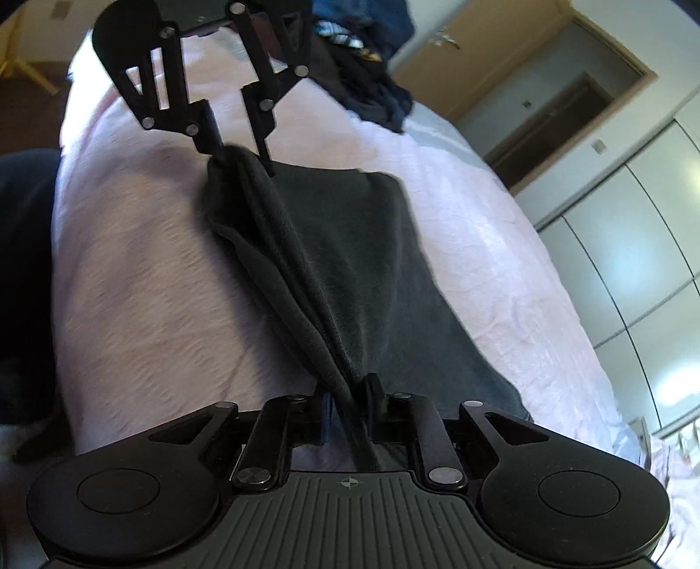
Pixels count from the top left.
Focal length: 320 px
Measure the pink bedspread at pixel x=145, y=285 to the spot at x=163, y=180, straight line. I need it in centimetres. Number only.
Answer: 7.6
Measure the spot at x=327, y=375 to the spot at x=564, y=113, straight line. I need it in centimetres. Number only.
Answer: 326.9
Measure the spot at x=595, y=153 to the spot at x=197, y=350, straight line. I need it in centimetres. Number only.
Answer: 230.3
